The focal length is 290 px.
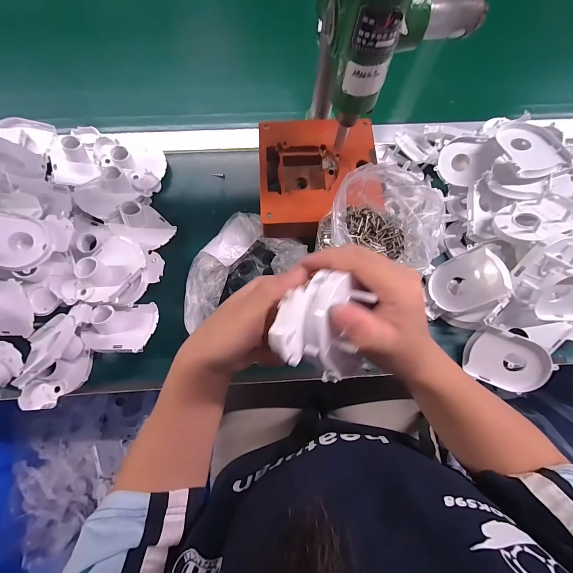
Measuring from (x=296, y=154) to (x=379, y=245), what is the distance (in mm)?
172

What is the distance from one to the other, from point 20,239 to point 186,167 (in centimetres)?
23.0

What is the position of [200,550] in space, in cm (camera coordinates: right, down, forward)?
(-6.6, 20.3, 22.1)

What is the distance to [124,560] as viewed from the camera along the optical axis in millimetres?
217

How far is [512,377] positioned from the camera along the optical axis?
1.121ft

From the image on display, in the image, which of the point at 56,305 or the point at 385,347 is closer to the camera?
the point at 385,347

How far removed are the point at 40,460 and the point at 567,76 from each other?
1753 mm

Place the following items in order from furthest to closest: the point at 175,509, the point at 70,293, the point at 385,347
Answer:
1. the point at 70,293
2. the point at 175,509
3. the point at 385,347

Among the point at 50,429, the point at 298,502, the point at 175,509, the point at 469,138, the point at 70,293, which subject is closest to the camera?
the point at 298,502

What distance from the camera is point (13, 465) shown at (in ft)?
1.949

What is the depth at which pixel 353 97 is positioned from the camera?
251 millimetres

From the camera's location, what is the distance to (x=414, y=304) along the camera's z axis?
0.189m

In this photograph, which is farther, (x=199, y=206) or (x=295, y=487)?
(x=199, y=206)

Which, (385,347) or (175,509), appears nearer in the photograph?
(385,347)

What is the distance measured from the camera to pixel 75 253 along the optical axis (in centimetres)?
36.4

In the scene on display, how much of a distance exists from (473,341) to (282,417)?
12.32 inches

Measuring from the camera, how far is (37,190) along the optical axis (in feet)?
1.106

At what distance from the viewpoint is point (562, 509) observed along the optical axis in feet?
0.702

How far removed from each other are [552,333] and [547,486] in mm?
189

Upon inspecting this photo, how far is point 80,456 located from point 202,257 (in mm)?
580

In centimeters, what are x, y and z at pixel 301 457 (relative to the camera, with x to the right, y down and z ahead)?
(1.5, 17.3, 29.2)

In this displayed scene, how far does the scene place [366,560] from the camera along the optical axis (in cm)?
18.8

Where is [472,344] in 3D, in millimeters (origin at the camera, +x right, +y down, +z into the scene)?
(226, 70, 350)
